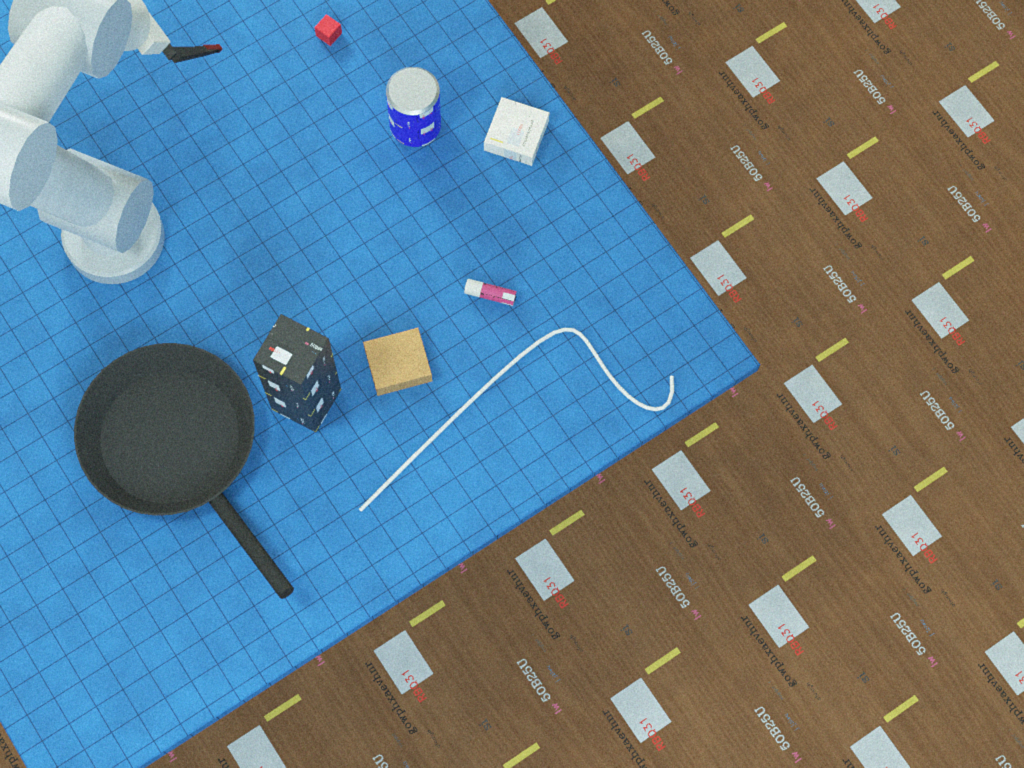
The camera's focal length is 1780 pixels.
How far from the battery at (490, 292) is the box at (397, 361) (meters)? 0.16 m
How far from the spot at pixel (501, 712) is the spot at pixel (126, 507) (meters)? 1.05 m
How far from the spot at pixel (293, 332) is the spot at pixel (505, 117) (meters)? 0.51 m
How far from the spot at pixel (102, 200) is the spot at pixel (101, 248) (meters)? 0.16 m
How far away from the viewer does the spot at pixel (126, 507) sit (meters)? 2.33 m
